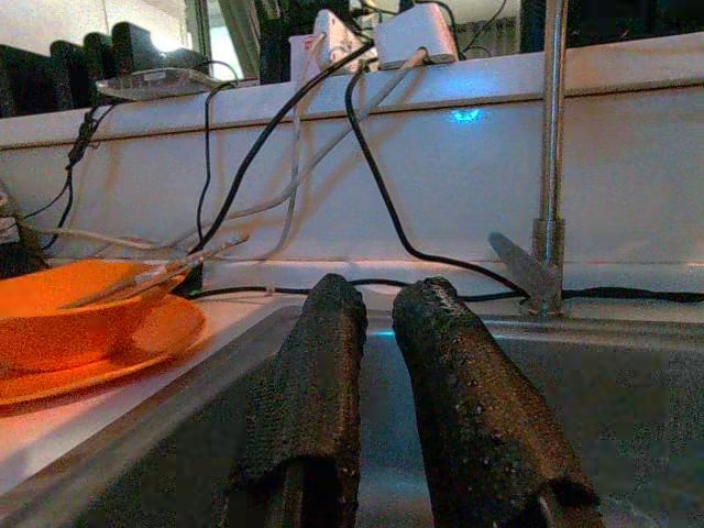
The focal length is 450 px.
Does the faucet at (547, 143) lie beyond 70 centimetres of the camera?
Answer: nope
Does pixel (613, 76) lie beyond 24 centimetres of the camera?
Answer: yep
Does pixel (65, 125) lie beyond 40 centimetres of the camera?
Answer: yep
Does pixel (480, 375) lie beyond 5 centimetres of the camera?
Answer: yep
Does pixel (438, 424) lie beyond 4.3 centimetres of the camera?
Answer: yep
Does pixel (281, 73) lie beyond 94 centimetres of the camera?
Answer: nope
